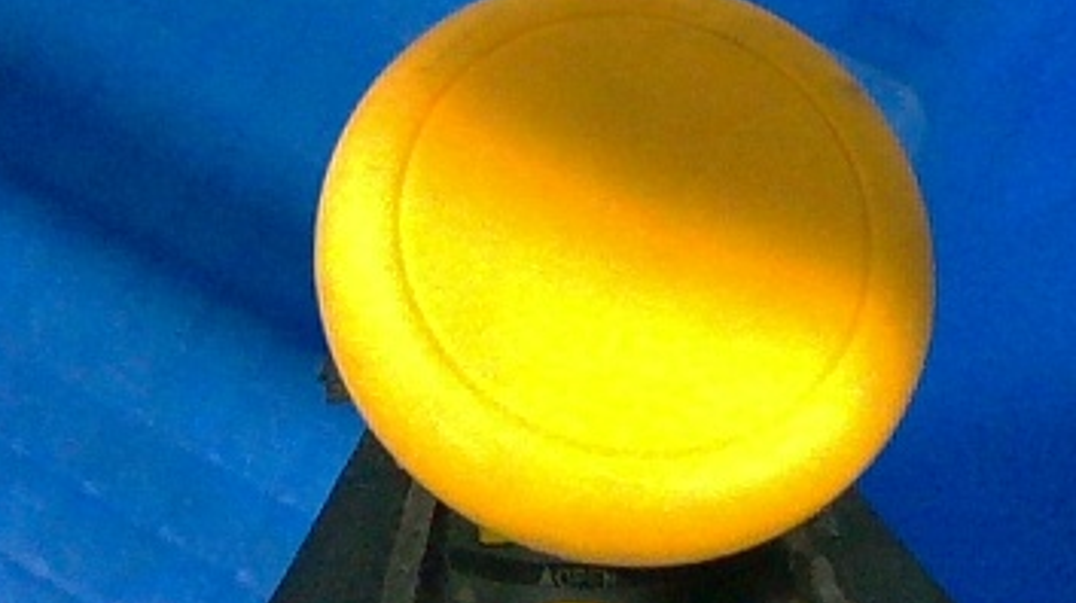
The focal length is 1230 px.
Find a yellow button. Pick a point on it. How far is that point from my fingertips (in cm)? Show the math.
Where the fingertips would meet: pixel (576, 420), depth ≈ 10.1 cm
Yellow button: pixel (623, 248), depth ≈ 7.0 cm
Forward = object depth − fingertip depth = 7.0 − 10.1 = -3.1 cm
Right of the fingertips ≈ 0.0 cm
Down from the fingertips ≈ -1.7 cm
Straight-line distance = √(forward² + right² + down²) = √((-3.1)² + 0.0² + (-1.7)²) = 3.5 cm
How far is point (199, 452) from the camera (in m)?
0.300
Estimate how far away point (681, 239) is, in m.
0.071
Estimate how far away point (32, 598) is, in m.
0.281
